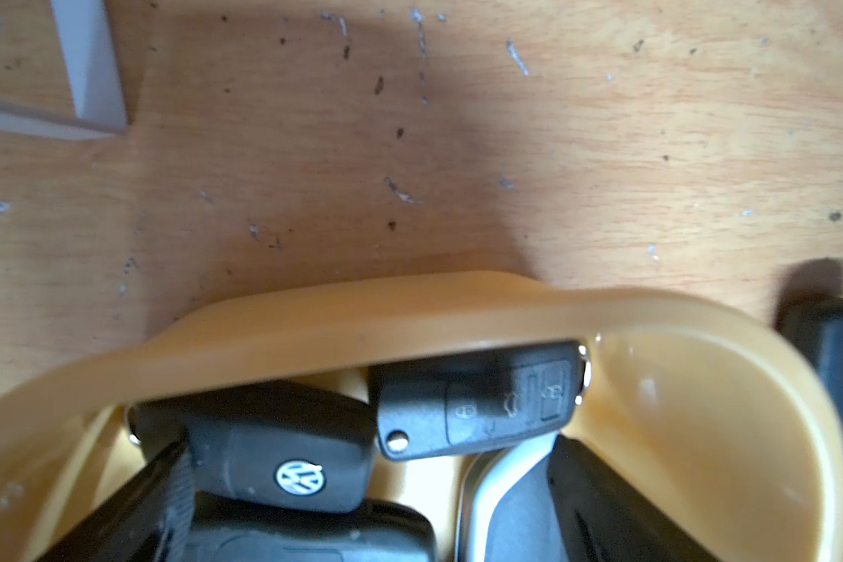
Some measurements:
Query: fingertips—the black car key @ [469, 401] distance? Roughly is fine. Use a full sentence.
Result: The distance from the fingertips to the black car key @ [469, 401] is 3 cm.
Query: In which direction and by how much should the end effector translate sideways to align with the fob @ [245, 539]? Roughly is fine. Use a full sentence.
Result: Measured sideways from the fingers, the position of the fob @ [245, 539] is 3 cm to the left.
Query: For pointing straight at the fob @ [245, 539], is the needed shift up or down in the camera frame? Use a full sentence.
Result: From the wrist cam's viewpoint, getting the tool on the fob @ [245, 539] means going down.
